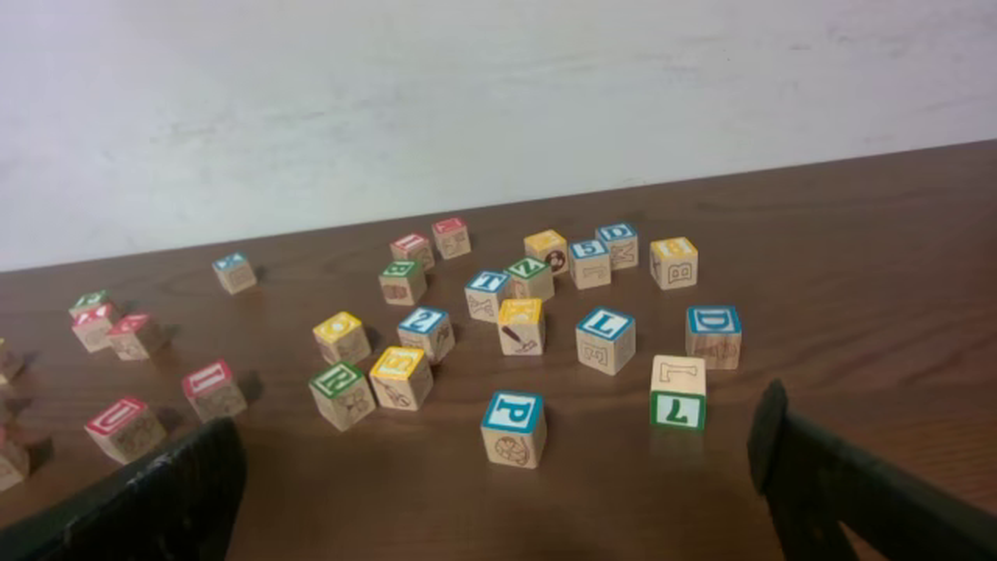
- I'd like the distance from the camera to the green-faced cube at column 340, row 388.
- Close to 32.9 cm.
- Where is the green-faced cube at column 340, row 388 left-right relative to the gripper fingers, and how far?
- Close to 10.1 cm to the left.
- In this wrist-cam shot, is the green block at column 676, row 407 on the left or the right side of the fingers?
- It's right for the green block at column 676, row 407.
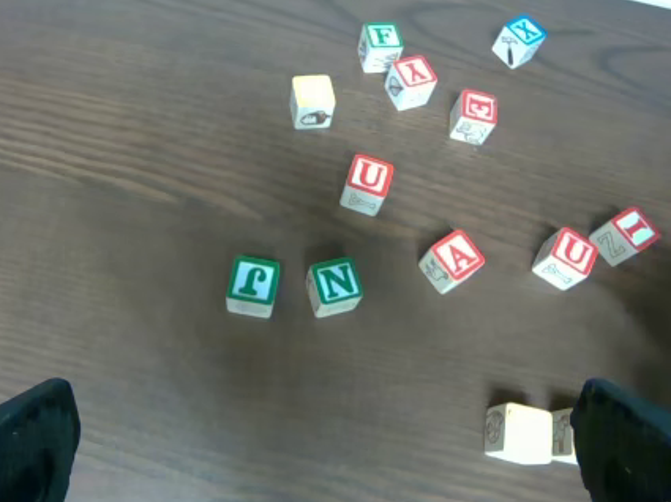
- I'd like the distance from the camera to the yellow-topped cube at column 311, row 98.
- Close to 40.0 cm.
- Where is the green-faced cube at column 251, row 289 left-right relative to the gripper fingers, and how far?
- Close to 4.4 cm to the left.
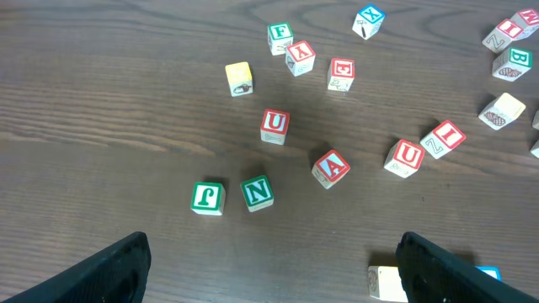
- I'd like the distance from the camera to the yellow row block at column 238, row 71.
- Close to 35.4 cm.
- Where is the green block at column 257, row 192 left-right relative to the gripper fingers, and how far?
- Close to 1.5 cm to the left.
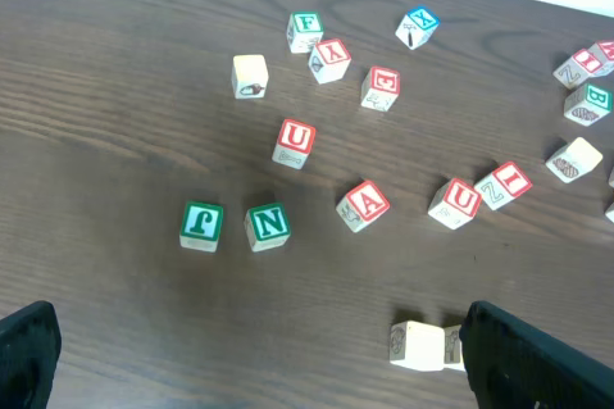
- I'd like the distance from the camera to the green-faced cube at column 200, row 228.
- Close to 32.8 cm.
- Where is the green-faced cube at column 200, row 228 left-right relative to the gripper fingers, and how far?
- Close to 4.4 cm to the left.
